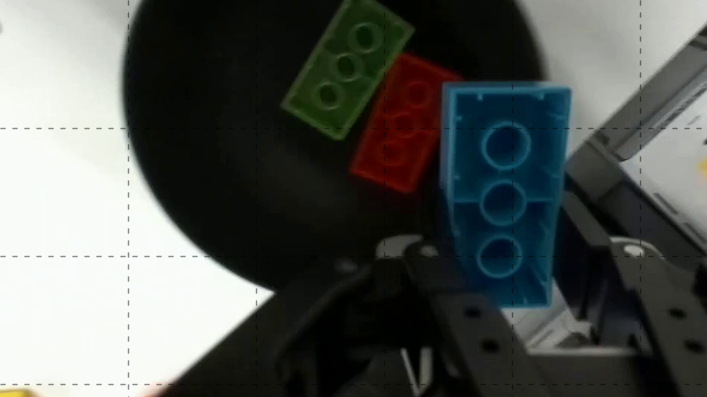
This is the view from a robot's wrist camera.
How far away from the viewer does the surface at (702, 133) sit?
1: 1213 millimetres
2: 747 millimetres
2
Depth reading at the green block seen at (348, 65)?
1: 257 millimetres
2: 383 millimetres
1
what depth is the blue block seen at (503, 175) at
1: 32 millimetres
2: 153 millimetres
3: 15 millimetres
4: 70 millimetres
2
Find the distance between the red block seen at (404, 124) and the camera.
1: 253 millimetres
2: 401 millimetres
1
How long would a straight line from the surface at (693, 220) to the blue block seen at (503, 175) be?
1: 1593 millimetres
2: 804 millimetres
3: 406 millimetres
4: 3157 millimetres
2
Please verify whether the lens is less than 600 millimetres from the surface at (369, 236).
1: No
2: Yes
2
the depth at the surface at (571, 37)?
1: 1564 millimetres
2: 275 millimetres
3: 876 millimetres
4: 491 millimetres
2
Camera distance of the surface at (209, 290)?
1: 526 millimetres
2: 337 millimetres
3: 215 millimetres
2
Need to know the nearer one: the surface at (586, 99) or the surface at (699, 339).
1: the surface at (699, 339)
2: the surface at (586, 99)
1
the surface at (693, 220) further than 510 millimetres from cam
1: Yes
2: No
1
